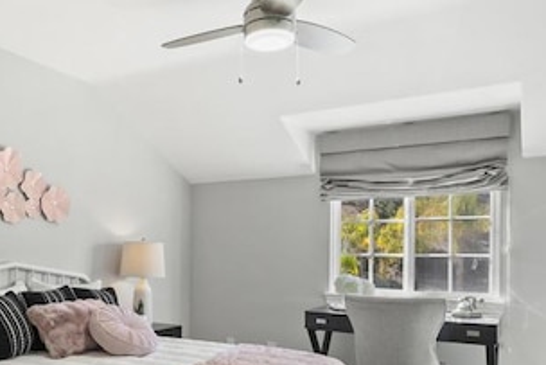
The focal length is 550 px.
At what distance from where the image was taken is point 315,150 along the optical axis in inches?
200

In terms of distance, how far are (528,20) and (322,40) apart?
1.22 m

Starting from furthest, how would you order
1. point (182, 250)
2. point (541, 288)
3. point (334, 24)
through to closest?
point (182, 250)
point (541, 288)
point (334, 24)

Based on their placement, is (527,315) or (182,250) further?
(182,250)

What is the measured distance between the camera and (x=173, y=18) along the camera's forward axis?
324 centimetres

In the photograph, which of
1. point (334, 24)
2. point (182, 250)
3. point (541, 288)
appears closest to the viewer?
point (334, 24)

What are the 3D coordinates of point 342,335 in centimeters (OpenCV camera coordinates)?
(57, 132, 477)

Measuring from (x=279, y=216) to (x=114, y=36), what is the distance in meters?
2.34

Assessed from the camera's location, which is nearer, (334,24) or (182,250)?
(334,24)

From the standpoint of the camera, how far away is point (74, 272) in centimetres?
392

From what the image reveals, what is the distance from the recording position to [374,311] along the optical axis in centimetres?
357

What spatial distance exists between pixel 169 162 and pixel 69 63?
5.18 ft

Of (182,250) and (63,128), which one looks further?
(182,250)

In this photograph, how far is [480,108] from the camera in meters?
4.44

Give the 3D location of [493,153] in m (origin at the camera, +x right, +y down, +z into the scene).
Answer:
(1.56, -0.18, 4.42)

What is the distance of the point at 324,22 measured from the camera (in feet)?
11.2

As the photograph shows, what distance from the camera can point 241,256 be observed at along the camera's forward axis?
17.2 ft

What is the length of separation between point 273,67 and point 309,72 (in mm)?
249

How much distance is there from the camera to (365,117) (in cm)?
463

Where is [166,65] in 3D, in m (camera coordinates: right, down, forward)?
(-0.77, -0.81, 3.97)

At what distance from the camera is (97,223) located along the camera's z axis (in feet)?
13.9

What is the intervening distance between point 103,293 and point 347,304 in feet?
5.44

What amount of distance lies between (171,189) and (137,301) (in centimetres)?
129
